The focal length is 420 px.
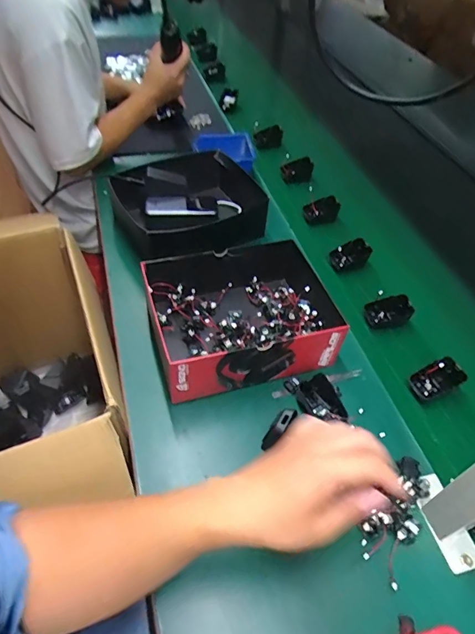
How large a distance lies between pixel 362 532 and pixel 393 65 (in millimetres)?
1384

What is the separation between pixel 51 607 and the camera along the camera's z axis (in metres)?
0.35

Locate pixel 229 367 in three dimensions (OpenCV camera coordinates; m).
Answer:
(-0.010, 0.063, 0.528)

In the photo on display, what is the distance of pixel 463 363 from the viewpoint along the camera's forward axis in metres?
0.93

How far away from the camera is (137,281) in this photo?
0.66 meters

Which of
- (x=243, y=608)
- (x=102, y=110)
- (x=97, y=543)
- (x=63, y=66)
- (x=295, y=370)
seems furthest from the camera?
(x=102, y=110)

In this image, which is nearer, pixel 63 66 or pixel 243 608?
pixel 243 608

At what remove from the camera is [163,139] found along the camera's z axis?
90.7cm

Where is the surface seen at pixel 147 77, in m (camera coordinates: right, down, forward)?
(-0.185, -0.493, 0.874)

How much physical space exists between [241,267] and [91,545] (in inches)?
16.46

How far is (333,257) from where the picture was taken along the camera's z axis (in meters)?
0.74

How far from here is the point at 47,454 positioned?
442mm

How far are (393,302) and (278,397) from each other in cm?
24.2

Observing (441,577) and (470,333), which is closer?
(441,577)

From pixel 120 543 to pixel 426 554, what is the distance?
12.70 inches

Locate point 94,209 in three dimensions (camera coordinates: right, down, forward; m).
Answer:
(-0.303, -0.229, 0.903)

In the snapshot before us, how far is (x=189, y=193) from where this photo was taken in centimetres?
75.9

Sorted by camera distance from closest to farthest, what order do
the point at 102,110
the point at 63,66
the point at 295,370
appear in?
the point at 295,370, the point at 63,66, the point at 102,110

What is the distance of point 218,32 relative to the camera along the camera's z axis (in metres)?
2.48

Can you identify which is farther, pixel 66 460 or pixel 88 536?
pixel 66 460

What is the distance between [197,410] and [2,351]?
1.737ft

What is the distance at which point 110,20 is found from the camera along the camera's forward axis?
1.35m

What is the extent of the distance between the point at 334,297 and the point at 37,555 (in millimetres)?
647
